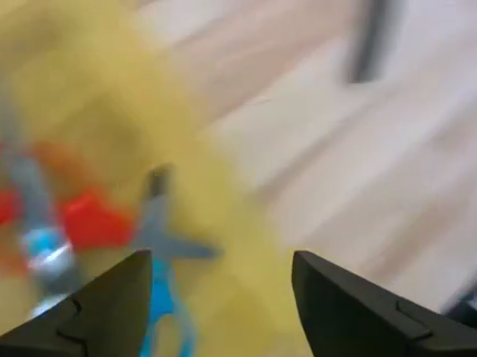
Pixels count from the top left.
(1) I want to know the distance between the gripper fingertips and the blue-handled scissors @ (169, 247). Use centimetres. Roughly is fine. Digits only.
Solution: 8
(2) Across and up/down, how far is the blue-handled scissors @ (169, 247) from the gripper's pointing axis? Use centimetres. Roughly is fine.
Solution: 2 to the left; 3 down
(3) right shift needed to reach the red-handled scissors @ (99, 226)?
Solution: no
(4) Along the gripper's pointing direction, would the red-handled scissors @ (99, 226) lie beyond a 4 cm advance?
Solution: yes
